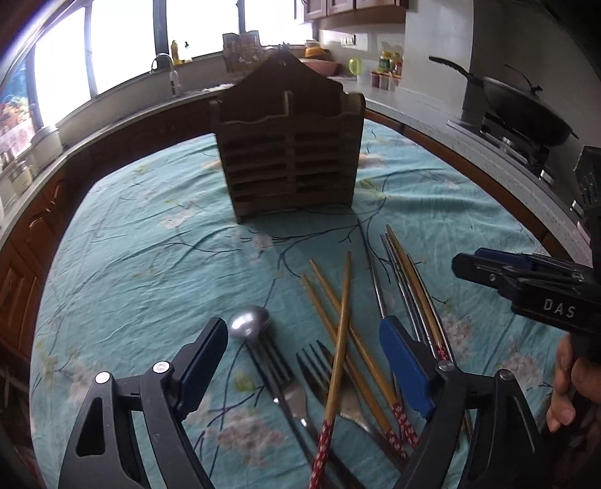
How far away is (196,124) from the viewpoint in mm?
1012

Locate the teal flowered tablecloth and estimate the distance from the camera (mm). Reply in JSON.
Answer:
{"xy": [150, 245], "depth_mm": 222}

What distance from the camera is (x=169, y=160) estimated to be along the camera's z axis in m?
0.376

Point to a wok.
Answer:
(526, 109)

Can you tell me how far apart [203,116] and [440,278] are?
1.305 m

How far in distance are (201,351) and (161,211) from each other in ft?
0.831

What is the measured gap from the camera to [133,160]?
965 mm

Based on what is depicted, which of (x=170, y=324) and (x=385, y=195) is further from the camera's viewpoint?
(x=385, y=195)

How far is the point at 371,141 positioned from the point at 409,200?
206 millimetres

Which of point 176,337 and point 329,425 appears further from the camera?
point 176,337

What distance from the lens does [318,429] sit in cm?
11.5

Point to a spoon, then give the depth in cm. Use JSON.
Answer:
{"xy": [250, 325], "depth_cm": 15.7}

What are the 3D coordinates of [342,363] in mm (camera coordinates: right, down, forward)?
(26, 71, 144)

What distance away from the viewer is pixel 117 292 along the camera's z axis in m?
0.179

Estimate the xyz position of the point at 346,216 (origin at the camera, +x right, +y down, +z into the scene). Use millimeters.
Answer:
(45, -44, 244)

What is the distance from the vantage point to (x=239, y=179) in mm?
199

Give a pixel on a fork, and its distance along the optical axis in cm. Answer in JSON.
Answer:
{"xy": [319, 371], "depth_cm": 14.2}

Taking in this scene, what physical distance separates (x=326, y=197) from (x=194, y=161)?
0.910 ft

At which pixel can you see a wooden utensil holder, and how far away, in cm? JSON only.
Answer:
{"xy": [287, 151], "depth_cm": 18.0}

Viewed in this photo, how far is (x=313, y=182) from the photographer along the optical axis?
0.682 feet

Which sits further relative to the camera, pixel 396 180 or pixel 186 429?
pixel 396 180

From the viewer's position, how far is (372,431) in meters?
0.111
